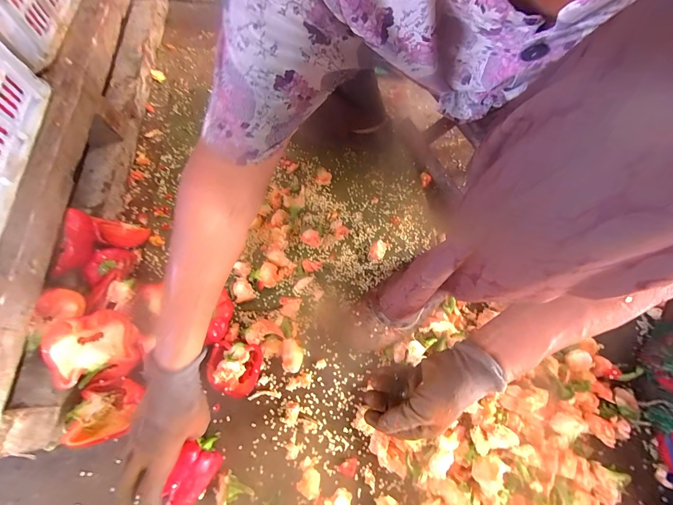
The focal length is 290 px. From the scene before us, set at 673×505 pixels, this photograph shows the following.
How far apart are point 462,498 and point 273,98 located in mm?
498

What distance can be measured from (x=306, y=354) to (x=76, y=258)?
387mm

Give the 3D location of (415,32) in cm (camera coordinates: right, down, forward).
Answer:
(5.6, -15.6, 20.6)

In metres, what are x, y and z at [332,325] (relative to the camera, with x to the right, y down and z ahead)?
(-0.007, 0.125, 0.498)

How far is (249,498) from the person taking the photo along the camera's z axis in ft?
1.319

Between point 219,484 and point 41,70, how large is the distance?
723 millimetres

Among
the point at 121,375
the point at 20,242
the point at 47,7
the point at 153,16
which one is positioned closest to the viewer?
the point at 20,242

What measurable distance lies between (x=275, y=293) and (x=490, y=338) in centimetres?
33.9

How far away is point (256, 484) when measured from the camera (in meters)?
0.409

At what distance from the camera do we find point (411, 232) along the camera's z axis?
559 mm

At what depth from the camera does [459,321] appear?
1.635 feet

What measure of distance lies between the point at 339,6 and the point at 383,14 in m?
0.032

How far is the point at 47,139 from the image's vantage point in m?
0.451

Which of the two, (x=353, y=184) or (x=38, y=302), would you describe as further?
(x=353, y=184)

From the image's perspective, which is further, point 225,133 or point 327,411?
point 327,411

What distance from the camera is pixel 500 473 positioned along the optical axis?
1.204ft

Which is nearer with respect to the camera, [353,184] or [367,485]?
[367,485]

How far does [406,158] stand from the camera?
635mm

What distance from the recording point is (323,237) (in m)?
0.552

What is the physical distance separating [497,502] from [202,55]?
1.095 m

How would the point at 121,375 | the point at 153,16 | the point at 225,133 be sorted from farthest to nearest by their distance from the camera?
the point at 153,16 > the point at 121,375 > the point at 225,133

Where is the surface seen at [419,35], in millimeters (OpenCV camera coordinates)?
(59, -155, 208)

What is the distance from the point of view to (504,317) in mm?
318
